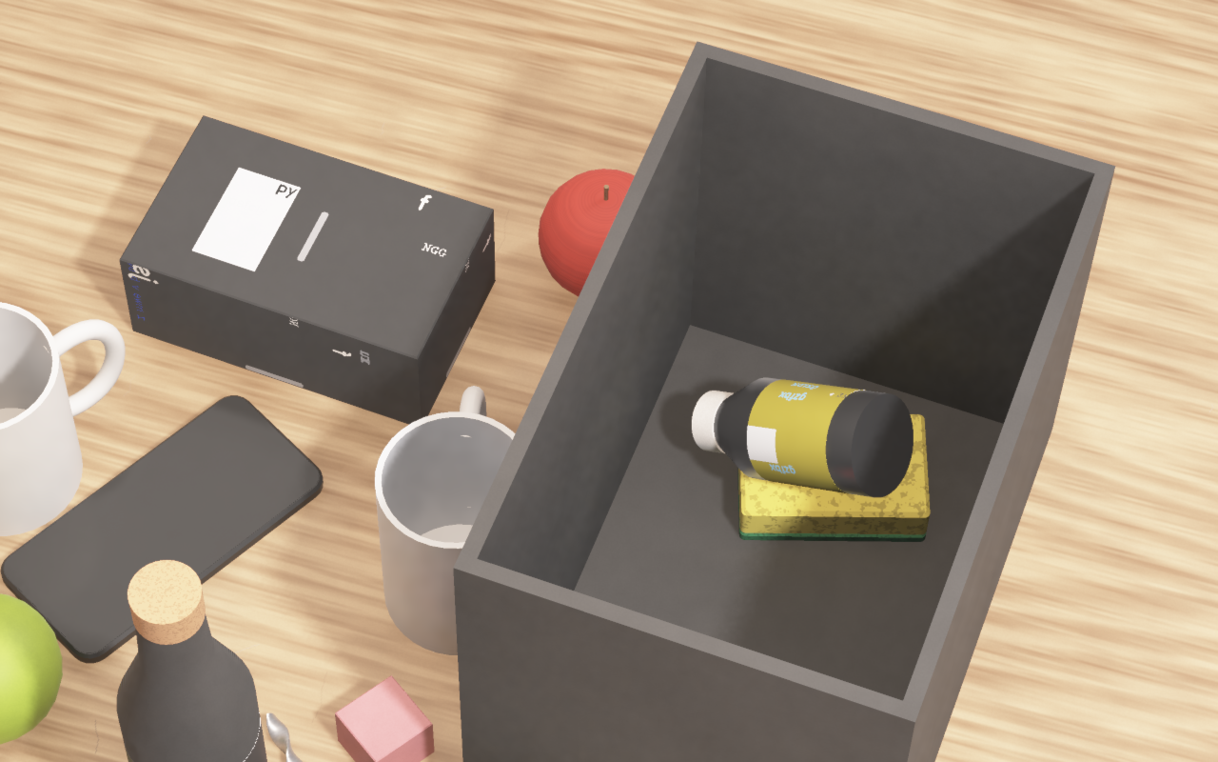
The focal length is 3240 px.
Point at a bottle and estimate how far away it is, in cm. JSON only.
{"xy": [810, 434], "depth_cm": 152.7}
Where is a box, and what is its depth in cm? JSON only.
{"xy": [310, 270], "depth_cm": 160.9}
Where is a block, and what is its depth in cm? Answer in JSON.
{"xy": [384, 726], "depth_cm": 150.9}
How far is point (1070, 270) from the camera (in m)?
1.424
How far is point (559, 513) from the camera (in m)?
1.485
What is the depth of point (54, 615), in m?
1.563
